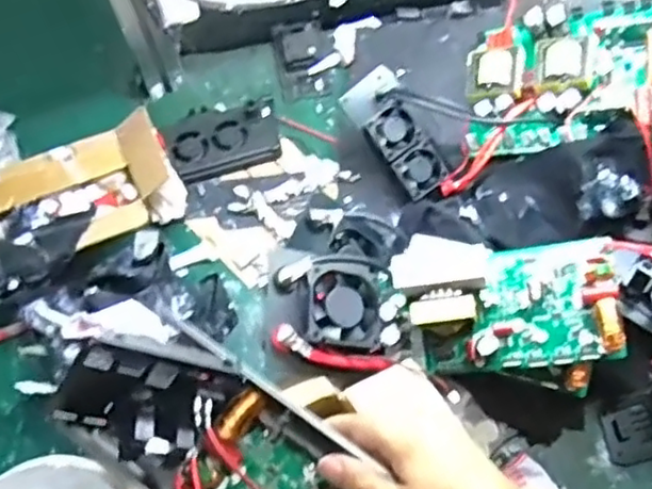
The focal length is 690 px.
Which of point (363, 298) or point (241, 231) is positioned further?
point (241, 231)

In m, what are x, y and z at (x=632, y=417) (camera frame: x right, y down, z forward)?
(0.281, 0.158, 0.609)

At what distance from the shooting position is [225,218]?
70.4 centimetres

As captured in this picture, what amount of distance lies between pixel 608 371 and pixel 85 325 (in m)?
0.46

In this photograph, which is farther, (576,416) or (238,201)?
(238,201)

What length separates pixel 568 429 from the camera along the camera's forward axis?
1.997 ft

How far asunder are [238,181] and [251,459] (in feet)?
1.08

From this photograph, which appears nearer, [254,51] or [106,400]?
[106,400]

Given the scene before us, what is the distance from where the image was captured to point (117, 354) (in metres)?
0.40

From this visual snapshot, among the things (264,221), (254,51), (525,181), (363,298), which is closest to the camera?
(363,298)

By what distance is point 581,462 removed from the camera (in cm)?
60.0

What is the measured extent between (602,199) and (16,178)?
526mm

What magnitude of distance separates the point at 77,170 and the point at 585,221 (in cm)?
46.8

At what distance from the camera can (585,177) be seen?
57.7cm

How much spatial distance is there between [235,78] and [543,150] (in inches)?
13.84

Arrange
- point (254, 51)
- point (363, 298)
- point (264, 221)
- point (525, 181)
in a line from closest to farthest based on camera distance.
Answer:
point (363, 298)
point (525, 181)
point (264, 221)
point (254, 51)

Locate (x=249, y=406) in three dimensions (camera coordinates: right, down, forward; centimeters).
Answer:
(-4.9, 10.4, 44.2)

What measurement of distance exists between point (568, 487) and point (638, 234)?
23.4 centimetres

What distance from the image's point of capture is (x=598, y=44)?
618mm

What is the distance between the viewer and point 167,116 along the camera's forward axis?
736mm

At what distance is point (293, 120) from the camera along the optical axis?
0.75 metres

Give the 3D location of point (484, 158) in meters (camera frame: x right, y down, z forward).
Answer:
(0.143, -0.077, 0.628)

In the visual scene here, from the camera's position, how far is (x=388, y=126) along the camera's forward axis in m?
0.64
